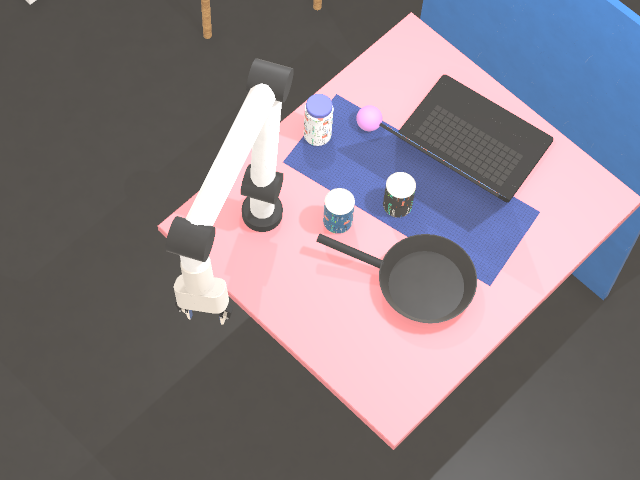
[INFO] measured distance the laptop at <475, 137> to the can at <338, 210> (m): 0.46
[INFO] measured distance the ball at <369, 118> to the jar at <318, 119> (m): 0.16
[INFO] measured distance the spot at pixel <215, 198> to the spot at pixel <150, 40> (m): 1.76
[INFO] measured distance the spot at pixel <31, 59> to the spot at pixel <572, 257> (m): 1.98
[INFO] measured distance the spot at pixel <256, 318> to the spot at pixel <465, 137> (m): 0.73
